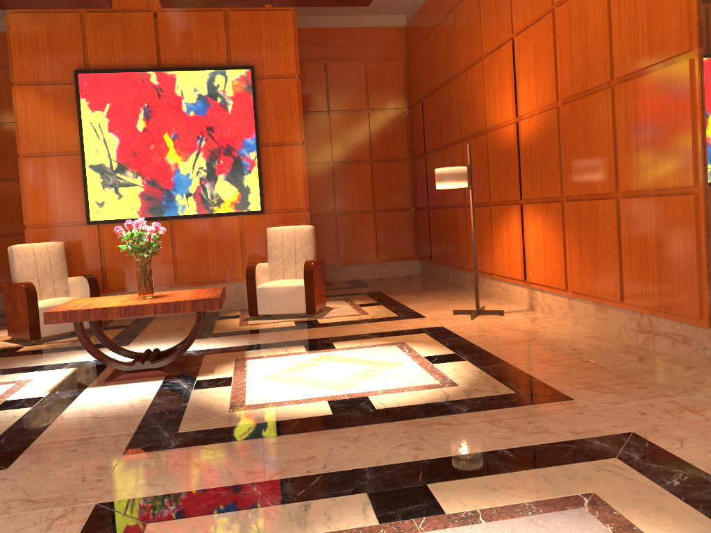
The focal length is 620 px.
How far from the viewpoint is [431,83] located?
858 centimetres

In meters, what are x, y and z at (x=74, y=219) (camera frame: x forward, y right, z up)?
(7.01, -3.20, 0.25)

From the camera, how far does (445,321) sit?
5.74 m

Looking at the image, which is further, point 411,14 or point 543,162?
point 411,14

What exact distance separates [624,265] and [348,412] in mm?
2376

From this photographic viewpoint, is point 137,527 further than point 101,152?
No

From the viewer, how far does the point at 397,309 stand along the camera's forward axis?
6648mm

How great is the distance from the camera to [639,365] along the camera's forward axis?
3.84 metres

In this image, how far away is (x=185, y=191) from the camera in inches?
281

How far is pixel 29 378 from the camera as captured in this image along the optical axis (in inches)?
179

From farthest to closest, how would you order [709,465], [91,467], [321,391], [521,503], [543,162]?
[543,162], [321,391], [91,467], [709,465], [521,503]

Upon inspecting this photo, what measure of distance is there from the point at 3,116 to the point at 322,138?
4619 millimetres

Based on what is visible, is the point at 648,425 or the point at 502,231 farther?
the point at 502,231

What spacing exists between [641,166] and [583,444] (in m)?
2.23

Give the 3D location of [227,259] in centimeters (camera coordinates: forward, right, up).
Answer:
(731, -152, -21)

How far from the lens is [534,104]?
220 inches

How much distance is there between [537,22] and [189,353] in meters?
4.14

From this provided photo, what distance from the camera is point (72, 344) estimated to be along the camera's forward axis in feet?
19.0

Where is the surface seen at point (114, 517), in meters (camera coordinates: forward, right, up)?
(2.27, -0.89, -1.02)

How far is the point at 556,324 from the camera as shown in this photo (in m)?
5.28

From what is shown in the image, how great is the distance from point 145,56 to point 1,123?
129 inches

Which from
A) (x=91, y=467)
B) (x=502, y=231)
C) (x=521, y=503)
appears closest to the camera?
(x=521, y=503)

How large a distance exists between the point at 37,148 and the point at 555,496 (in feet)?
21.9
